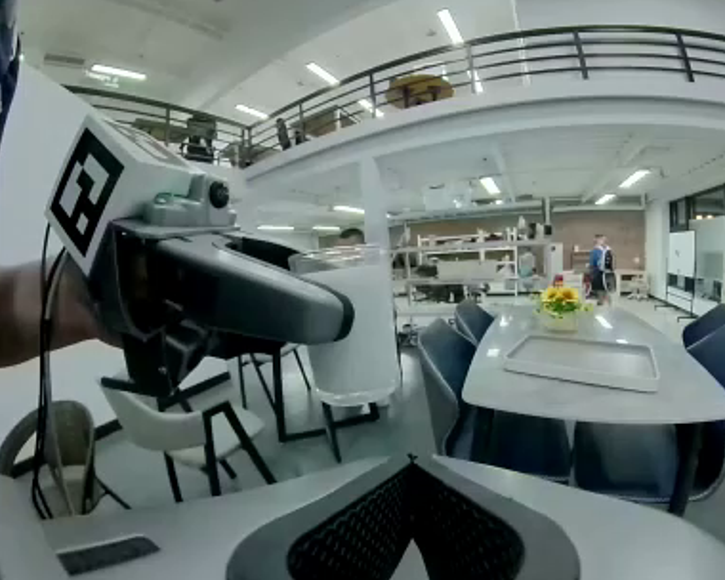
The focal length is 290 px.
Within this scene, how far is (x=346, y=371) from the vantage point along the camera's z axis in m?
0.14

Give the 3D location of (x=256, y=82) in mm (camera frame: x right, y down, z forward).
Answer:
(-2018, -3744, 4654)

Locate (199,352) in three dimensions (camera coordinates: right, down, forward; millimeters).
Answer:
(-100, 36, 166)

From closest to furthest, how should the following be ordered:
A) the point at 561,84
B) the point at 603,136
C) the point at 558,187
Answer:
the point at 561,84 < the point at 603,136 < the point at 558,187

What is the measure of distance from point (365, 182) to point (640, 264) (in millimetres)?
6578

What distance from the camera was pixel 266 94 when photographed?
15.710ft

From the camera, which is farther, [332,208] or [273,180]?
[332,208]

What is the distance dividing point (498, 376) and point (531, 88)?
3.26 m

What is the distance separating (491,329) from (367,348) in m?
1.09

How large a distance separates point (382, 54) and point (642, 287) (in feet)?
23.82

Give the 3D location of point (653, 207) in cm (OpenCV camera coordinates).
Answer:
(645.1, -208.5, 446.1)

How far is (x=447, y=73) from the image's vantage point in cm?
303.3

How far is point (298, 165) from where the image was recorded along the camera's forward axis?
4.17 metres

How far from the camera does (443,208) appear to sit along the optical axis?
10.985 ft

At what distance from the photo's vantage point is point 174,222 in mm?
153

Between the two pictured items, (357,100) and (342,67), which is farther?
(342,67)

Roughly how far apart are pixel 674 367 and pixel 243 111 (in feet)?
21.31

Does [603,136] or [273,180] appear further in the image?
[273,180]

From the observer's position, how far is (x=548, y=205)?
101.32 inches

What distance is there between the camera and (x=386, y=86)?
353.0cm

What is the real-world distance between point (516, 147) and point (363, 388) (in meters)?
4.43

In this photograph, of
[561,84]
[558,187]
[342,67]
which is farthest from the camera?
[558,187]

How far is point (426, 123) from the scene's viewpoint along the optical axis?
3101mm
